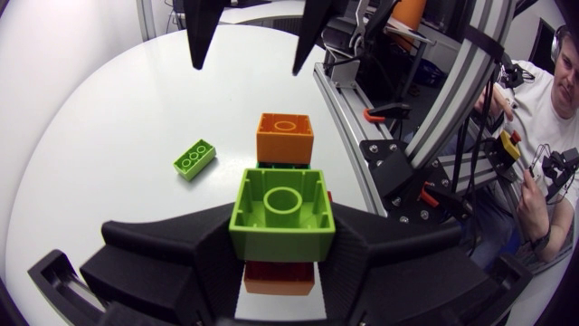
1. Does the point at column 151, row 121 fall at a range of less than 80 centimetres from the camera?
yep
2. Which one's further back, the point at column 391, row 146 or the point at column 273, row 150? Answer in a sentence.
From the camera's viewpoint, the farther of the point at column 391, row 146 and the point at column 273, row 150 is the point at column 391, row 146.
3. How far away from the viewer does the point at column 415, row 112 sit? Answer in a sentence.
The picture puts the point at column 415, row 112 at a depth of 163.9 centimetres.
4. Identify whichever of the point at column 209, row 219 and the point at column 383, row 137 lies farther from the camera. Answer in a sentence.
Between the point at column 209, row 219 and the point at column 383, row 137, the more distant from the lens is the point at column 383, row 137.
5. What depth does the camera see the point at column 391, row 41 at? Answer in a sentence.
The camera is separated from the point at column 391, row 41 by 133.0 centimetres.
